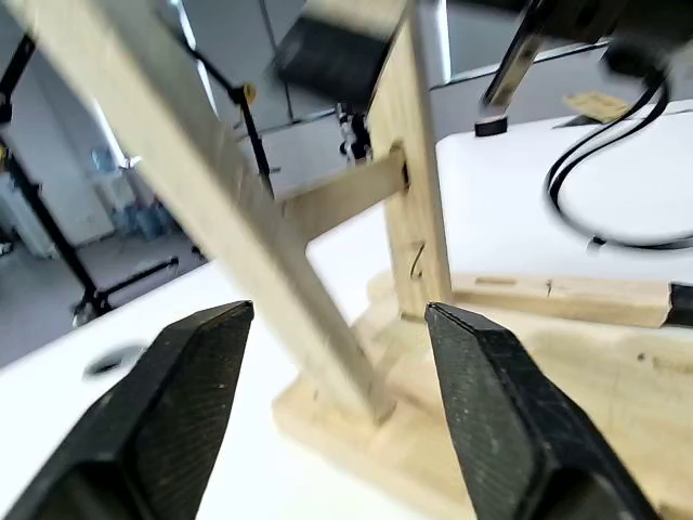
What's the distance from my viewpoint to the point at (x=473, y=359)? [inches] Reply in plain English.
Approximately 2.7 inches.
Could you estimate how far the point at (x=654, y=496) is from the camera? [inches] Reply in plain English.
The depth is 4.7 inches.
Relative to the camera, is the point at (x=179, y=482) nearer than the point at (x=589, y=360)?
yes
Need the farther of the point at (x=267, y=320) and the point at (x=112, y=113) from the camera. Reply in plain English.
The point at (x=267, y=320), I'd say.
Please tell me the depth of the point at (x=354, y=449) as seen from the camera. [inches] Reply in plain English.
The camera is 6.2 inches from the point at (x=354, y=449).
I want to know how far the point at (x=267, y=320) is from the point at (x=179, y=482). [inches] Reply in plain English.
Best guess: 3.2 inches.
